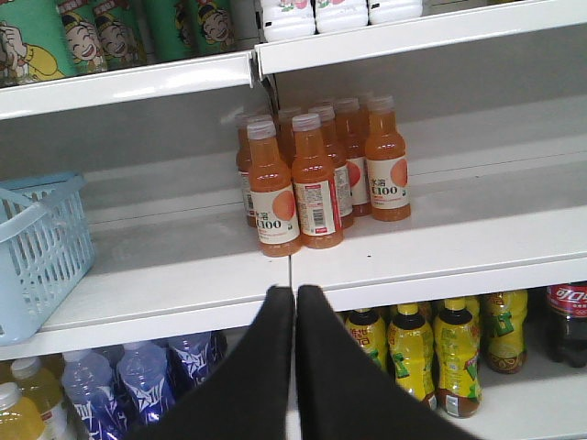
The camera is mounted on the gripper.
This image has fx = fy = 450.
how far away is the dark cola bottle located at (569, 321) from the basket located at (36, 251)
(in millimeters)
803 mm
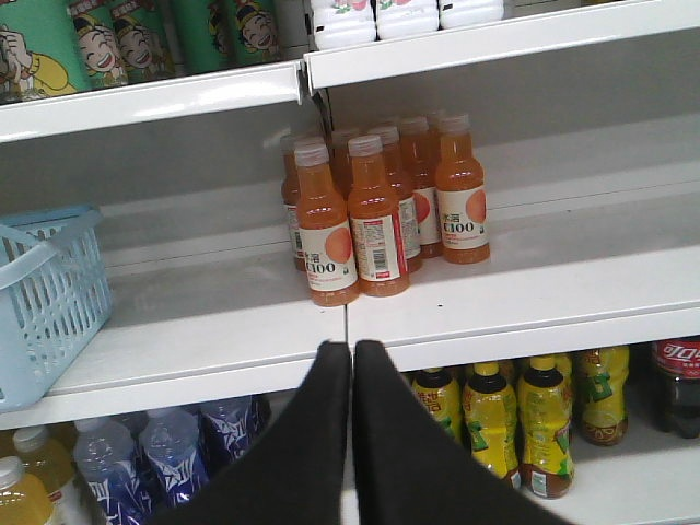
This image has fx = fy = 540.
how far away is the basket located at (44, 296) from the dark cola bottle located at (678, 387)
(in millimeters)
807 mm
